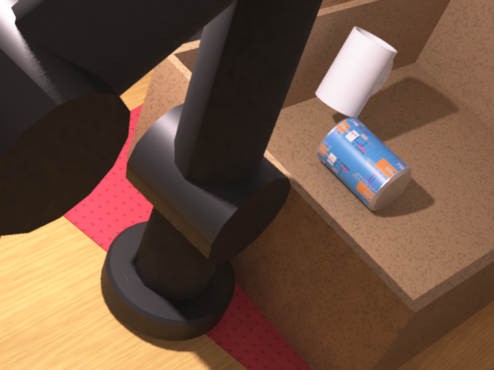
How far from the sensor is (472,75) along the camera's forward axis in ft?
4.531

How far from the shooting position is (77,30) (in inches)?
19.95

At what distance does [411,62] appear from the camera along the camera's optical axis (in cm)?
144.0

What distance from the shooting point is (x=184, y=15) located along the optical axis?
21.15 inches

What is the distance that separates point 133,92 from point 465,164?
1.629ft

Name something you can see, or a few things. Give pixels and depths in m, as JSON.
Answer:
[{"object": "can", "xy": [363, 163], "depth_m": 1.120}]

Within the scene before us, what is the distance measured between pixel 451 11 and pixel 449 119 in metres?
0.169

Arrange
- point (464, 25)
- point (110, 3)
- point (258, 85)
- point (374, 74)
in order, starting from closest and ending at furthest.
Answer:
1. point (110, 3)
2. point (258, 85)
3. point (374, 74)
4. point (464, 25)

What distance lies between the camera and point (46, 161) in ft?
1.640

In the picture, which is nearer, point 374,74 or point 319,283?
point 319,283

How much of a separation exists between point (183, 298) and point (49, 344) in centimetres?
14.2

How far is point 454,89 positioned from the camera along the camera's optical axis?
4.633 feet

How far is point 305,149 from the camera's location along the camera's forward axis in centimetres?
120.1

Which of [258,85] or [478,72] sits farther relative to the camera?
[478,72]

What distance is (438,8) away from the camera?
4.459 ft

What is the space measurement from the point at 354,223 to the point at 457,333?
18.6cm

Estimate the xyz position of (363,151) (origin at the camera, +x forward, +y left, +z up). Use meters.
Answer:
(1.125, -0.149, 0.043)

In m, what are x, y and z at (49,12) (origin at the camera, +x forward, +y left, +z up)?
(0.508, 0.115, 0.100)
